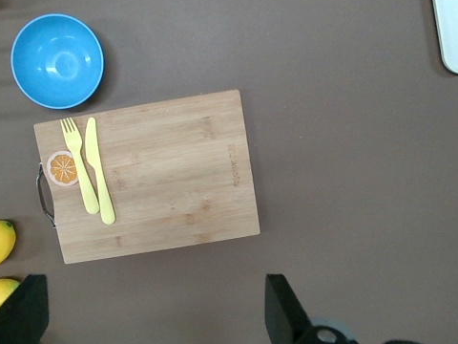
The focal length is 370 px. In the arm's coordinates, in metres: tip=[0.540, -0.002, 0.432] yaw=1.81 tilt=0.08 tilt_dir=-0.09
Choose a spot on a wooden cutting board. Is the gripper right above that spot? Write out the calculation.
Wooden cutting board: pixel (176, 155)
Where the gripper would land: (180, 138)
Error right in the image ≈ -0.009 m
Error up in the image ≈ -0.027 m
Image right, in the arm's axes = (cos(yaw), sin(yaw)) = (cos(1.81), sin(1.81)) = (-0.237, 0.972)
Image up, in the arm's axes = (-sin(yaw), cos(yaw)) = (-0.972, -0.237)
Move = error right · image right + error up · image up = -0.009 · (-0.237, 0.972) + (-0.027) · (-0.972, -0.237) = (0.028, -0.002) m
New position = tip + move = (0.540, -0.002) + (0.028, -0.002) = (0.568, -0.004) m
Length of the move = √(0.028² + (-0.002)²) = 0.028 m
Lined up (within 0.02 m)? 0.028 ≥ 0.02, so no
